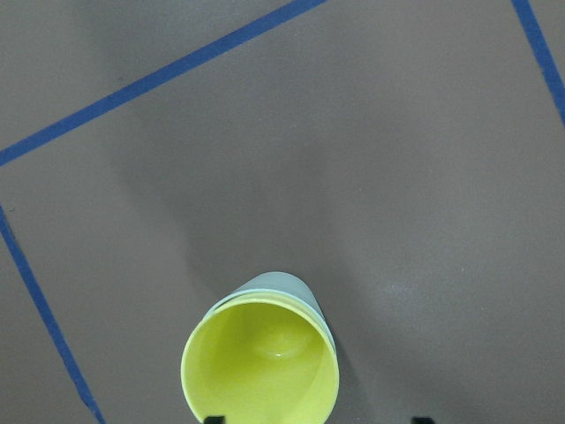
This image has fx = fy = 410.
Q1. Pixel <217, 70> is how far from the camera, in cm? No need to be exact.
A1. 30

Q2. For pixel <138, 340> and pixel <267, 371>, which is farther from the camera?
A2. pixel <138, 340>

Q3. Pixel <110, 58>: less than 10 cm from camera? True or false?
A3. false

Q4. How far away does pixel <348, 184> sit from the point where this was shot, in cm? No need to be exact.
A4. 30

